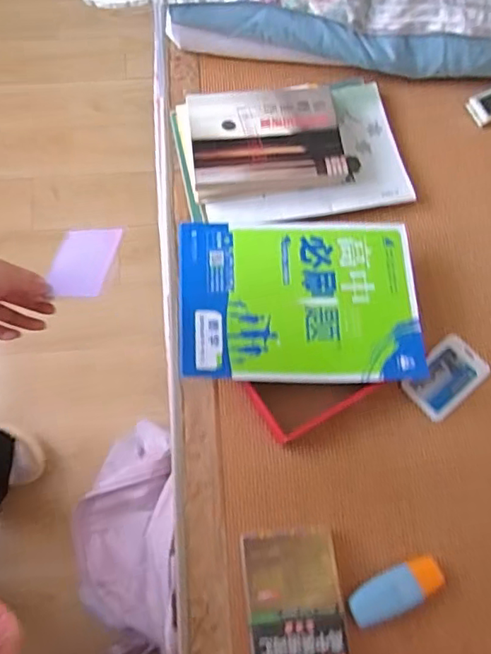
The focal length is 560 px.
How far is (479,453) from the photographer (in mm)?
754

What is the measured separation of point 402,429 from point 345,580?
20.1cm

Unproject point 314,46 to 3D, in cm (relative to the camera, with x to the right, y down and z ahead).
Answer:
(10.3, -42.6, 85.0)

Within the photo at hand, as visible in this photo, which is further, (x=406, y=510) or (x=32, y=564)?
(x=32, y=564)

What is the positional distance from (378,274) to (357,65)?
36.7 cm

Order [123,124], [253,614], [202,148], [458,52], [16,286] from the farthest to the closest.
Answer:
[123,124], [458,52], [202,148], [253,614], [16,286]

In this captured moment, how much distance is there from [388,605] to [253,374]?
0.288m

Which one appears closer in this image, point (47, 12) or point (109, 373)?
point (109, 373)

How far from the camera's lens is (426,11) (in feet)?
2.644

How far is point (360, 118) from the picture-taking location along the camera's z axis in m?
0.856

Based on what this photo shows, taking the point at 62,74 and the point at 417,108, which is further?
the point at 62,74

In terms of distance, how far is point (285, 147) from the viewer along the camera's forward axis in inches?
30.73

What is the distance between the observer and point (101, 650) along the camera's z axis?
3.348ft

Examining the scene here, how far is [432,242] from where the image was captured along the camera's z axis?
833 mm

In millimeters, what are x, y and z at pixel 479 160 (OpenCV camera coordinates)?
(349, -252, 874)

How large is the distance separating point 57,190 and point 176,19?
643mm

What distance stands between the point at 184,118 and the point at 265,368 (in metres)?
0.380

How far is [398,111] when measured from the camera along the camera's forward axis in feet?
2.896

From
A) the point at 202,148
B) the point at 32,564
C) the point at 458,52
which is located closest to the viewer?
the point at 202,148

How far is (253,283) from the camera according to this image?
0.718 metres

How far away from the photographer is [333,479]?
718 millimetres

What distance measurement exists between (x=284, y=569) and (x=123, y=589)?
374mm

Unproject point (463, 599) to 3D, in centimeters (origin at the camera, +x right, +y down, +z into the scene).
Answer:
(25.0, 31.4, 69.1)
